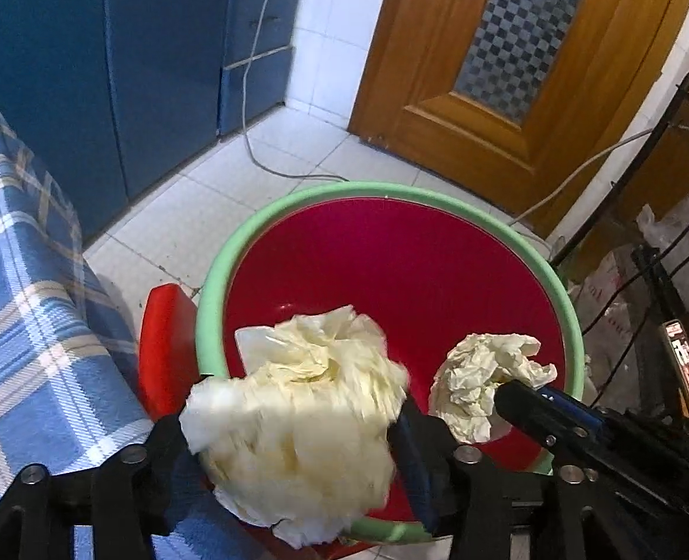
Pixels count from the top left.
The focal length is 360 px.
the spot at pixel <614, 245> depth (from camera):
495 mm
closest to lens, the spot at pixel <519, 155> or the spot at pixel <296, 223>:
the spot at pixel <296, 223>
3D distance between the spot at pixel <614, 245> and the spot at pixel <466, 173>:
785 mm
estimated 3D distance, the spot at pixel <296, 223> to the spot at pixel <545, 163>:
1146 mm
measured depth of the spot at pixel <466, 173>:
1212 mm
